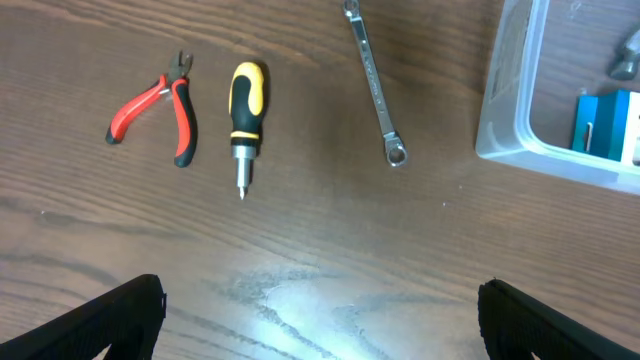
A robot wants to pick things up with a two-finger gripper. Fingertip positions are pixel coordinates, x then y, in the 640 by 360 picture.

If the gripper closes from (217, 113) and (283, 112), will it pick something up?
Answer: Yes

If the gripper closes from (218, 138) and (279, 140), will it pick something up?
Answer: Yes

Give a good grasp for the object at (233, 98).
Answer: [[222, 128], [274, 132]]

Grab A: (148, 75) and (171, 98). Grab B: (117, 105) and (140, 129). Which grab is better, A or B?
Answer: B

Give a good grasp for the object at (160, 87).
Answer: [[111, 102], [148, 129]]

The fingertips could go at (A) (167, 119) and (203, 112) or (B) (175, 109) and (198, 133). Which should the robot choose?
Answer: A

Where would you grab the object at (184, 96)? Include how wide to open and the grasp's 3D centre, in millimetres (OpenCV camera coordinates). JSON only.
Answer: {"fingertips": [[169, 125], [204, 120]], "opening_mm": 34, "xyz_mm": [-128, -54, 305]}

